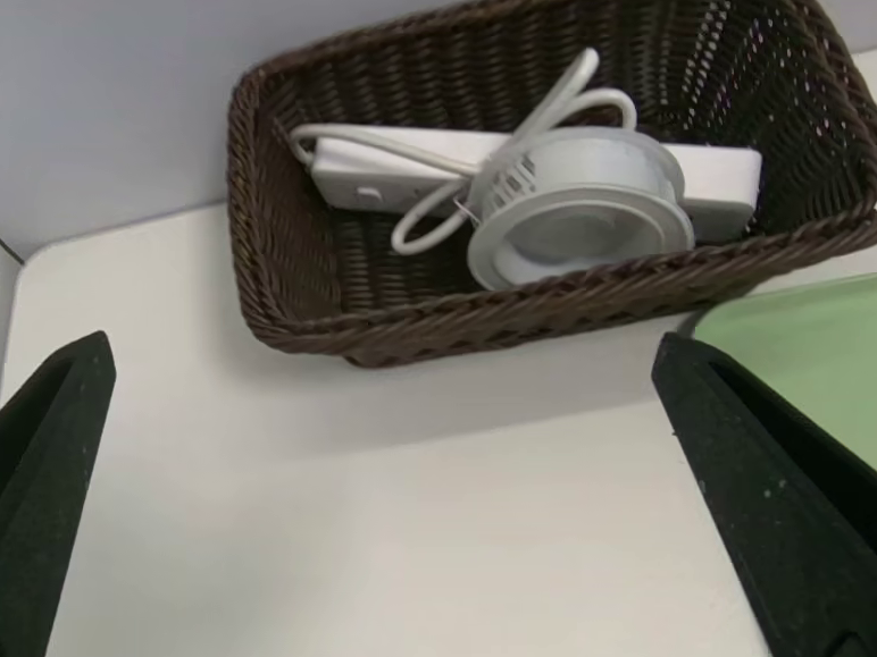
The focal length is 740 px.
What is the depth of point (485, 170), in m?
0.371
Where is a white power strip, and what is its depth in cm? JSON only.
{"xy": [374, 180], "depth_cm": 42.0}
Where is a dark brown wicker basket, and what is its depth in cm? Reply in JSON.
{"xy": [712, 35], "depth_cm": 40.0}
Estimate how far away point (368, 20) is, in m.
0.415
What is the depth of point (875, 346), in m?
0.371
